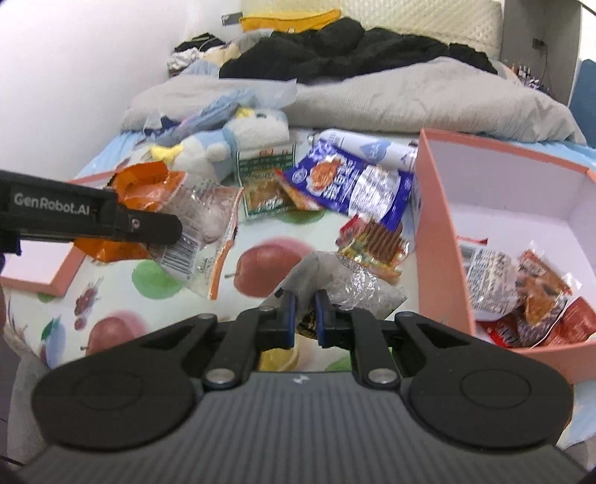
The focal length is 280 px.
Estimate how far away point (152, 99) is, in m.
0.72
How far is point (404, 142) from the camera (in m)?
0.53
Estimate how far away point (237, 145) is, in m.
0.42
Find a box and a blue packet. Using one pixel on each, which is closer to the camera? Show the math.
Box: at (481, 187), depth ≈ 35.9 cm
Blue packet: at (348, 185), depth ≈ 40.4 cm
Depths: 35.9 < 40.4
Answer: box
